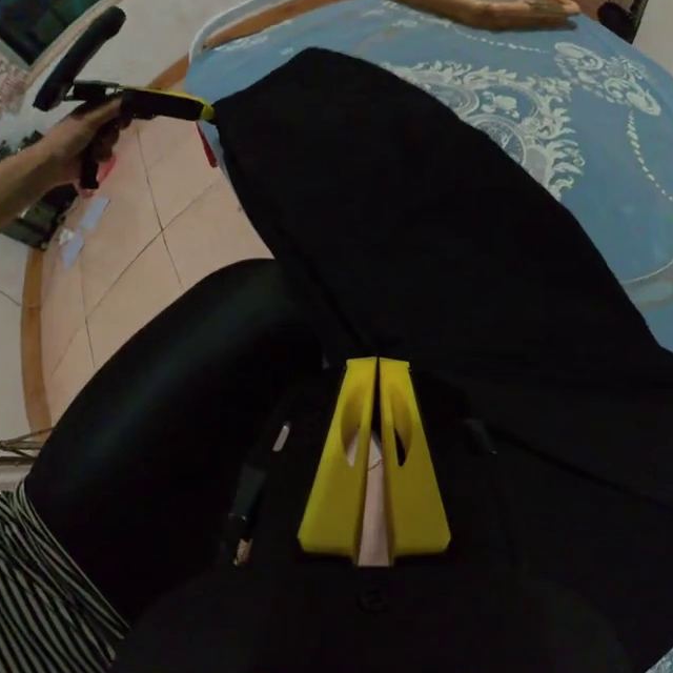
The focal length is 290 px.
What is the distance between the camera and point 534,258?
302 mm

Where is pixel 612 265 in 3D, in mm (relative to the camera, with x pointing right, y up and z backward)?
(388, 118, -303)

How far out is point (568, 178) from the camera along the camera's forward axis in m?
0.351

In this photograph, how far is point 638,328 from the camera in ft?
0.844

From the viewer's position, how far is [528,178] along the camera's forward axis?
1.059 ft

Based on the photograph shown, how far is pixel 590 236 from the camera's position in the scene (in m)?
0.322

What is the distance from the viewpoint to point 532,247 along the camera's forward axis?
0.304 metres

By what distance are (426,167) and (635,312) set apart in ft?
1.123

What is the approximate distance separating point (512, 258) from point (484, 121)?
31.6 centimetres

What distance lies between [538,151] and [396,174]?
0.913ft

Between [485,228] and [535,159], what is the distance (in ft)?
0.734

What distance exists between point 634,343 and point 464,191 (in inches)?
11.66

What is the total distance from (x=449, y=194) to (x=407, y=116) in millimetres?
162

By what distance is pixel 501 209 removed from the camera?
32.2 cm

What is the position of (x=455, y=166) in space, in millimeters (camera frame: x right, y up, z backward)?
(151, 233, -345)

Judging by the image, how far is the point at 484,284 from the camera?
11.86 inches

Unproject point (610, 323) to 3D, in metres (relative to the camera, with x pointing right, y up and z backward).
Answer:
(0.333, 0.028, -0.266)

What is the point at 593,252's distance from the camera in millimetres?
286
